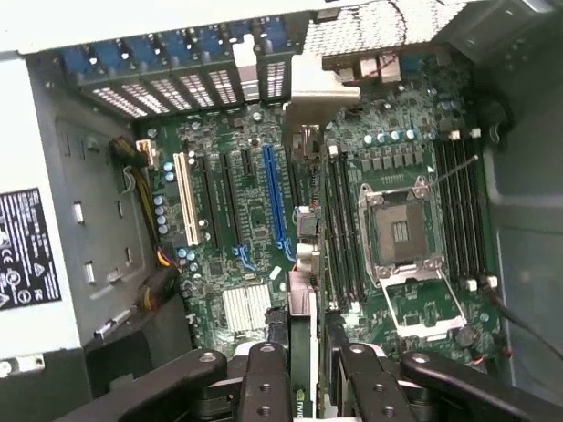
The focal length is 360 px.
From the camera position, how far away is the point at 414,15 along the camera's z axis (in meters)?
0.249

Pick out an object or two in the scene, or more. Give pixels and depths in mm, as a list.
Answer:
- motherboard (254, 268): 340 mm
- gpu (304, 304): 143 mm
- memory-slot (340, 222): 337 mm

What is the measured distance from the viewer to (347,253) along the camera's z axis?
0.342 metres

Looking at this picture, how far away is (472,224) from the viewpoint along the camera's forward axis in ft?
1.134

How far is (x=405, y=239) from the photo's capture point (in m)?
0.344

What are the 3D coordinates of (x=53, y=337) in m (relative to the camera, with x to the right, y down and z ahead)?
(-0.126, 0.070, 0.197)

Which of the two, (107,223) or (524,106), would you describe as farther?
(524,106)

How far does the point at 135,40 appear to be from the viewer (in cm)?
20.9

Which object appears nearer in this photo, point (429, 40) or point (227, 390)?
point (227, 390)

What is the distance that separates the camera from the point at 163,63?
0.228m

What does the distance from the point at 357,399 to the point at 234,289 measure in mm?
269

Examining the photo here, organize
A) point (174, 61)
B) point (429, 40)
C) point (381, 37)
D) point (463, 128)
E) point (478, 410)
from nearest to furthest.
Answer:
point (478, 410) < point (174, 61) < point (381, 37) < point (429, 40) < point (463, 128)

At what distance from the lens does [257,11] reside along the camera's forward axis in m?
0.189

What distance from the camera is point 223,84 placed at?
0.273m

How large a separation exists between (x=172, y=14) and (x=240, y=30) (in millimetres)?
49

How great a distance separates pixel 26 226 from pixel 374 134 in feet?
0.921

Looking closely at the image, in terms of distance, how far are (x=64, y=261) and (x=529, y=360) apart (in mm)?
381

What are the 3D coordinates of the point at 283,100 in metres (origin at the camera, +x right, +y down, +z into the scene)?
(0.002, -0.104, 0.339)
